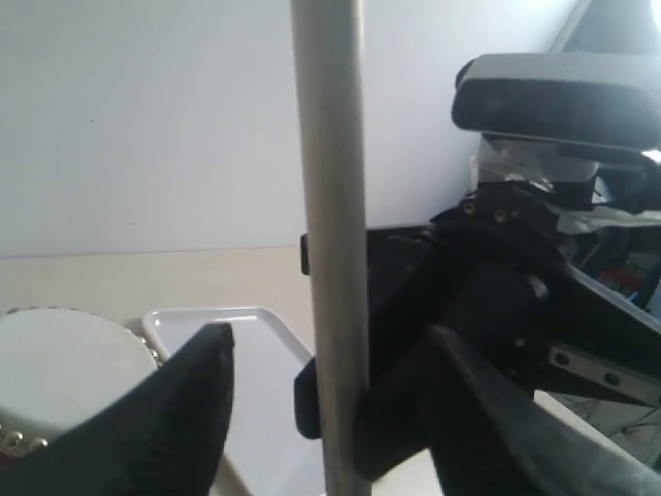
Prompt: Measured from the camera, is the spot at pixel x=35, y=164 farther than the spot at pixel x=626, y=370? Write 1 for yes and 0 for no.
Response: 1

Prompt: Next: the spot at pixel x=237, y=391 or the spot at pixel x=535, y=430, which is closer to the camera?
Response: The spot at pixel x=535, y=430

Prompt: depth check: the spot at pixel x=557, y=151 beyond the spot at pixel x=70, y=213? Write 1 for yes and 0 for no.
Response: 0

